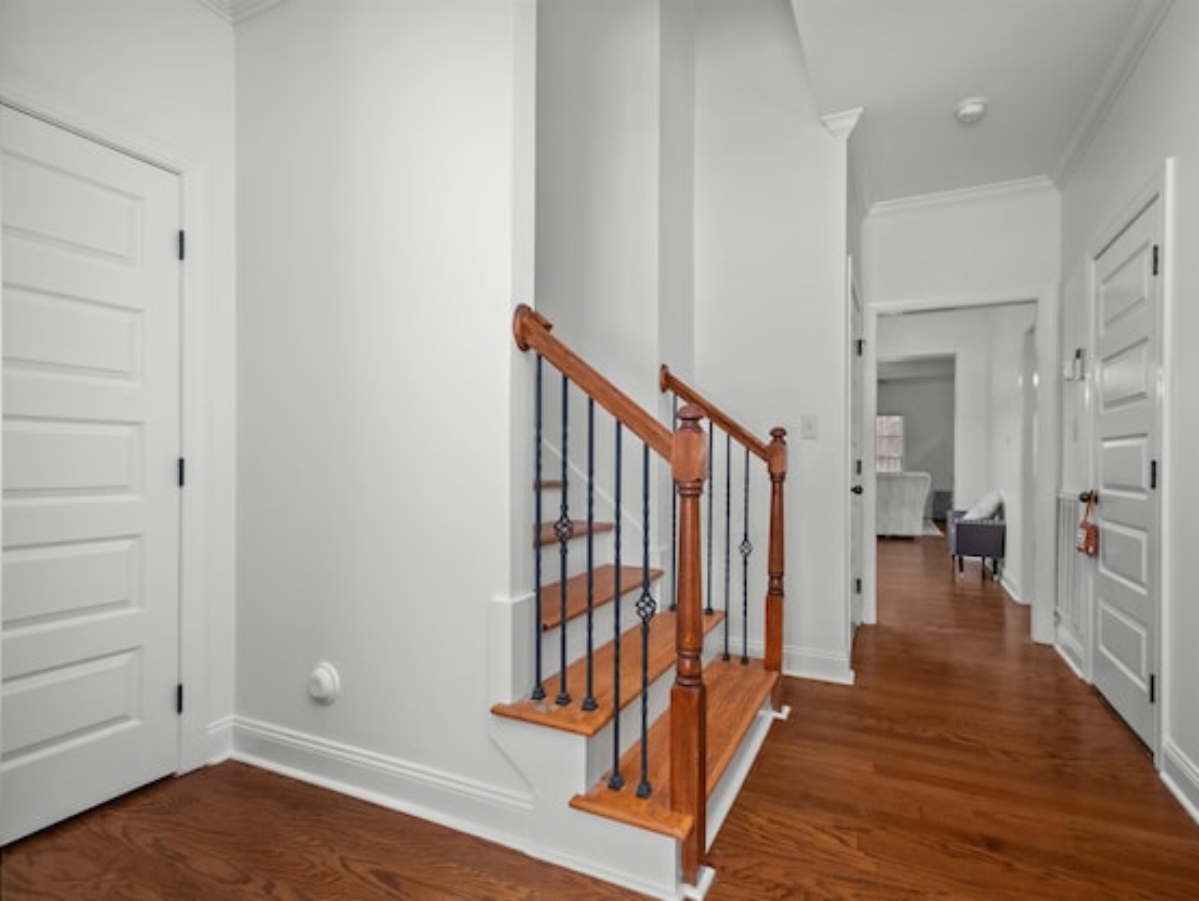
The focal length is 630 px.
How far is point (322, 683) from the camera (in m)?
1.897
